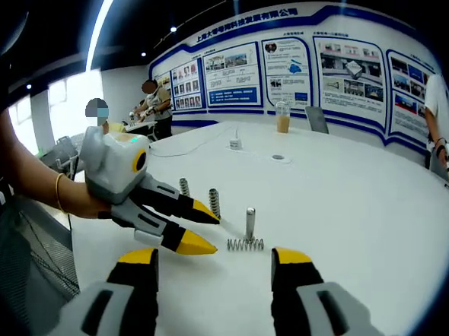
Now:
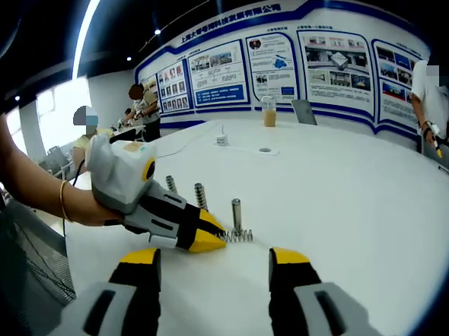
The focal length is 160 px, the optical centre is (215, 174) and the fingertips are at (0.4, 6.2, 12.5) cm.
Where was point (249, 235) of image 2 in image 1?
[261, 244]
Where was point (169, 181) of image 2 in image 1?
[182, 183]
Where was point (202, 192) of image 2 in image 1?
[216, 198]
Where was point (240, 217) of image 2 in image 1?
[253, 226]
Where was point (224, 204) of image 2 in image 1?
[239, 213]
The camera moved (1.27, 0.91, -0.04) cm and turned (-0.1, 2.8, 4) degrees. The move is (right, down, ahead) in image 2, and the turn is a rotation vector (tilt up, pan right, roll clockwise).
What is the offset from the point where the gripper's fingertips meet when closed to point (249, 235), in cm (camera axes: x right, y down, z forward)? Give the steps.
In image 1: (261, 244)
Lens distortion: small
With the camera's turn undone = (261, 244) rotated by (0.1, -2.8, -4) degrees = (257, 240)
Shift in x = 257 - 249 = 8 px, too small to triangulate
Depth by eye ≈ 20.9 cm
Right of the camera ≈ 4.7 cm
Down from the camera ≈ 8.4 cm
From the fingertips = (right, down, depth) - fingertips = (4.7, 8.4, 20.9) - (0.4, 6.2, 12.5) = (4.3, 2.2, 8.4) cm
If I closed now, would that point be between the fingertips? no
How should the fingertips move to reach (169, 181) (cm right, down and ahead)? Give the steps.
In image 1: (182, 183)
Lens distortion: small
With the camera's turn undone = (182, 183) rotated by (0.1, -2.8, -4) degrees = (174, 185)
Shift in x = 174 - 169 = 5 px, too small to triangulate
Depth by eye ≈ 28.6 cm
Right of the camera ≈ -8.6 cm
Down from the camera ≈ 1.2 cm
From the fingertips = (right, down, depth) - fingertips = (-8.6, 1.2, 28.6) - (0.4, 6.2, 12.5) = (-9.0, -5.0, 16.1) cm
If I closed now, would that point be between the fingertips? no
